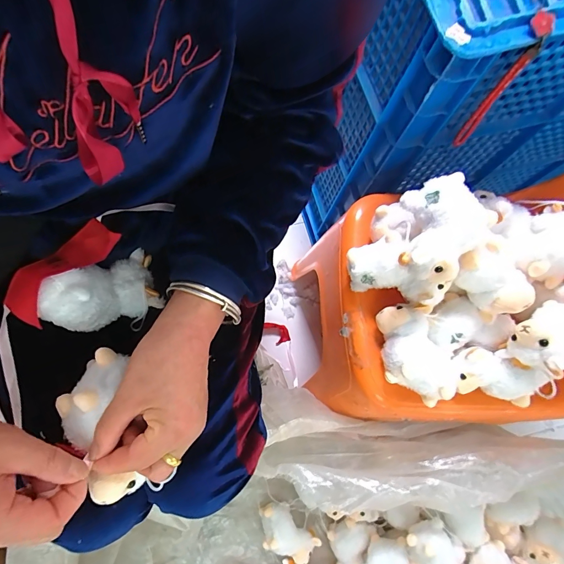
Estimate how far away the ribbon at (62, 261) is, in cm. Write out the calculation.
Edge pixels: (101, 222), (14, 315)
Real span ≈ 11.1 cm
Apparent span = √((101 − 14)² + (315 − 222)²) = 127 px
Focal length ≈ 350 px
Depth = focal length × real span ÷ apparent span = 350 × 11.1 ÷ 127 = 30.6 cm
